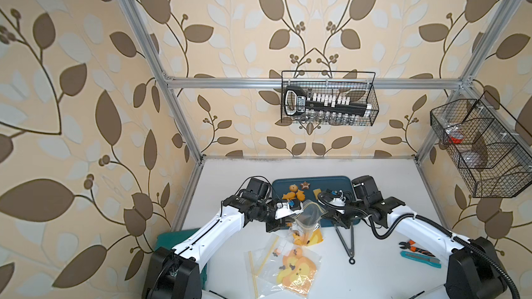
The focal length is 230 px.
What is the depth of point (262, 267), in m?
0.870
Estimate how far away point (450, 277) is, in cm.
46.2
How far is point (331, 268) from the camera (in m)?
0.856
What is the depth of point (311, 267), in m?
0.858
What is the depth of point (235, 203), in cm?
61.4
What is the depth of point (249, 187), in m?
0.677
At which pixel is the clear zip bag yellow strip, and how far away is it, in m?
(264, 262), 0.883 m
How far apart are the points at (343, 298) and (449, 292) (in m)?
0.400
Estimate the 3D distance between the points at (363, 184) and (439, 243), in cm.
23.8
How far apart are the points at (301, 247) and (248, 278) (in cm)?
22.8
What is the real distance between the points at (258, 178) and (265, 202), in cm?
7.6
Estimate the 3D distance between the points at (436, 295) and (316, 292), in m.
0.391
